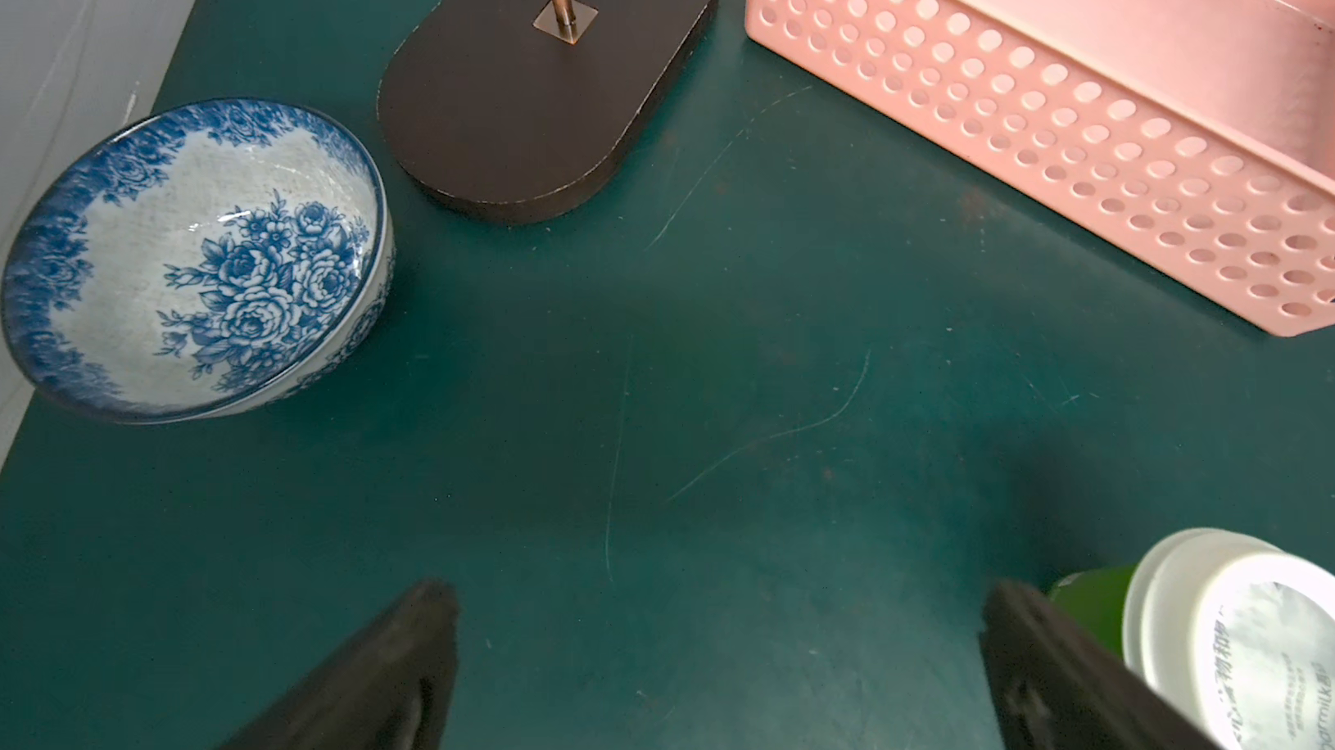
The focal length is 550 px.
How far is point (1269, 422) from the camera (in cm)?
24.6
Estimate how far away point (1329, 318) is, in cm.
23.6
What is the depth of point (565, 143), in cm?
25.4
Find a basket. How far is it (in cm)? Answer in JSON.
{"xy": [1197, 79], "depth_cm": 31.2}
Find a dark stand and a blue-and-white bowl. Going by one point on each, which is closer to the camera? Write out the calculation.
Dark stand: pixel (531, 75), depth ≈ 26.7 cm
Blue-and-white bowl: pixel (198, 273), depth ≈ 22.3 cm
Compare the depths: 22.3 < 26.7
Closer to the camera: blue-and-white bowl
